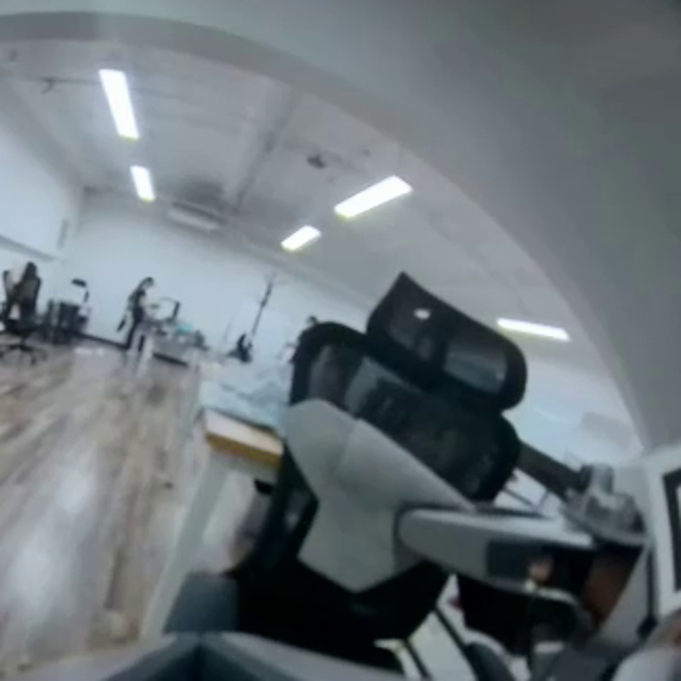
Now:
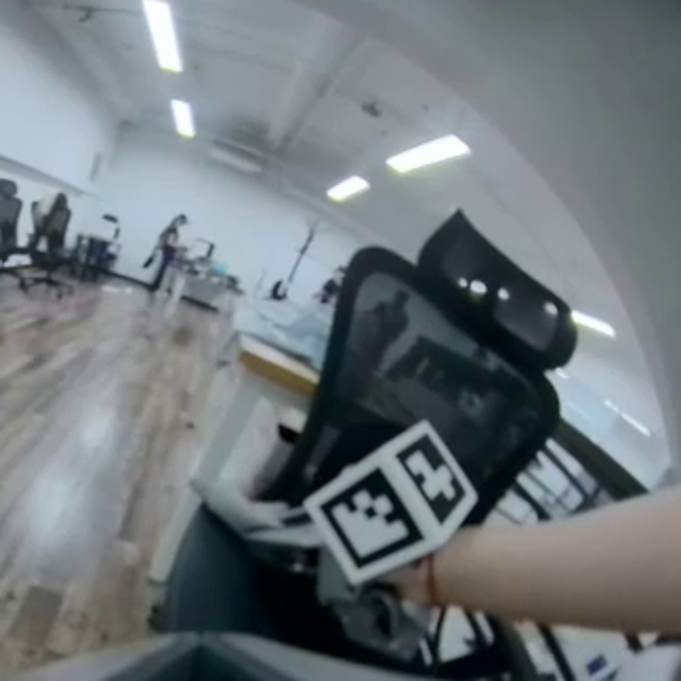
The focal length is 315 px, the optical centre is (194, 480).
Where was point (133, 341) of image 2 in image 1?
[108, 403]
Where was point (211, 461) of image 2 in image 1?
[189, 533]
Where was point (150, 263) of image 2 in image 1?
[121, 327]
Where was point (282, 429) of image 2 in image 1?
[258, 484]
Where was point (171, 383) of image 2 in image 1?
[147, 443]
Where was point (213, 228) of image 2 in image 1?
[178, 287]
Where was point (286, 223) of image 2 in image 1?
[246, 278]
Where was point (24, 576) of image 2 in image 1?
[13, 655]
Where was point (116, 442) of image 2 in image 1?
[97, 508]
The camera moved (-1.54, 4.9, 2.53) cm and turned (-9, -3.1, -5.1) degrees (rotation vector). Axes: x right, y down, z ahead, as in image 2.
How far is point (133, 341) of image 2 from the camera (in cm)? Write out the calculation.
Same point in image 1: (108, 403)
Lens distortion: too large to triangulate
Depth: about 270.2 cm
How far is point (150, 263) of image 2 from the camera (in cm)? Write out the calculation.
Same point in image 1: (121, 327)
Lens distortion: too large to triangulate
Depth: about 474.8 cm
